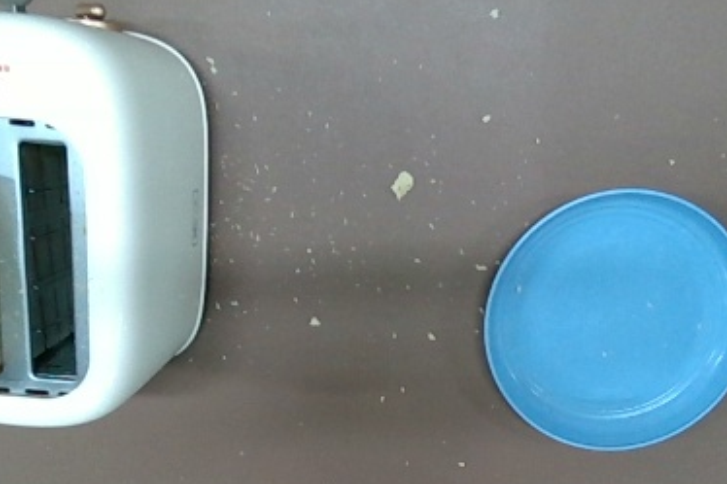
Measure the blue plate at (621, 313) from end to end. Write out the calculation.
Real size: about 19.9 cm
Edges: (522, 417), (717, 222)
Apparent size = sqrt((717 - 522)^2 + (417 - 222)^2) = 276 px
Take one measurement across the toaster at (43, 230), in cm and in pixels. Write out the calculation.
Real size: about 21.6 cm
Edges: (43, 16), (43, 424)
Apparent size = 424 - 16 = 408 px
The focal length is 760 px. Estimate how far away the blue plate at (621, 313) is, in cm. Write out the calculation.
Distance from the camera = focal length * real size / apparent size = 760 * 19.9 / 276 = 54.8 cm
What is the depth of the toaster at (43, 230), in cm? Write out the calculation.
Distance from the camera = focal length * real size / apparent size = 760 * 21.6 / 408 = 40.2 cm
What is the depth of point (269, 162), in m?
0.540
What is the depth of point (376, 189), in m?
0.545
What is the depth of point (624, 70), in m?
0.522
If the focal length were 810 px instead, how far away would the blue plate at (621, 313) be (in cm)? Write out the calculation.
Distance from the camera = focal length * real size / apparent size = 810 * 19.9 / 276 = 58.4 cm
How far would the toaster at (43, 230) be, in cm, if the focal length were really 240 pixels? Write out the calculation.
Distance from the camera = focal length * real size / apparent size = 240 * 21.6 / 408 = 12.7 cm
